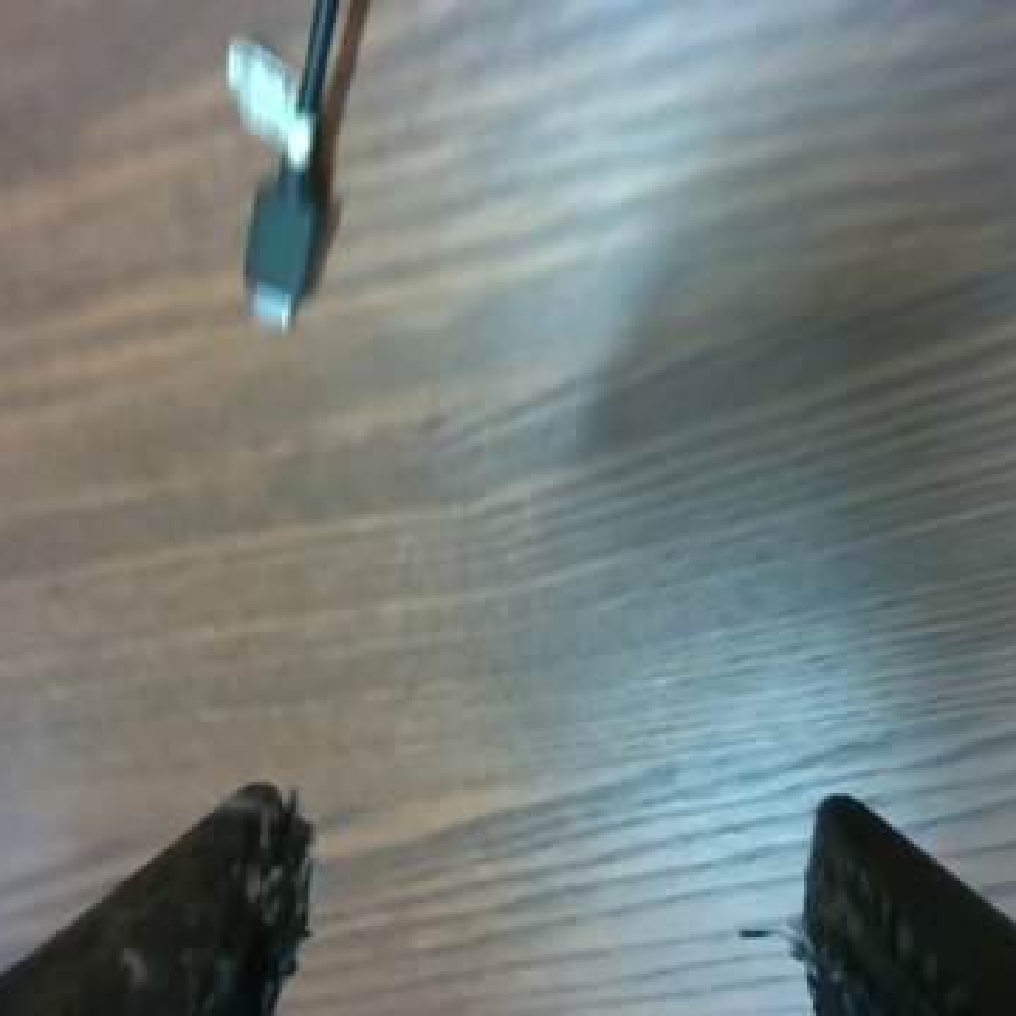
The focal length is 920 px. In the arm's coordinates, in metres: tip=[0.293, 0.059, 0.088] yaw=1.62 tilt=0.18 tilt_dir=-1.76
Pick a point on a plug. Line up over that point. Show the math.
Plug: at (289, 210)
Spot straight below the gripper: (657, 500)
Offset right in the picture ≈ -0.068 m
Offset up in the picture ≈ 0.054 m
Picture right, in the arm's axes = (cos(yaw), sin(yaw)) = (cos(1.62), sin(1.62)) = (-0.049, 0.999)
Picture up, in the arm's axes = (-sin(yaw), cos(yaw)) = (-0.999, -0.049)
Move = offset right * picture right + offset up * picture up = -0.068 * (-0.049, 0.999) + 0.054 * (-0.999, -0.049) = (-0.051, -0.071) m
Goal = tip + move = (0.293, 0.059) + (-0.051, -0.071) = (0.242, -0.012) m
Length of the move = sqrt((-0.051)^2 + (-0.071)^2) = 0.087 m
Lined up before moving (within 0.02 m)? 0.087 >= 0.02, so no
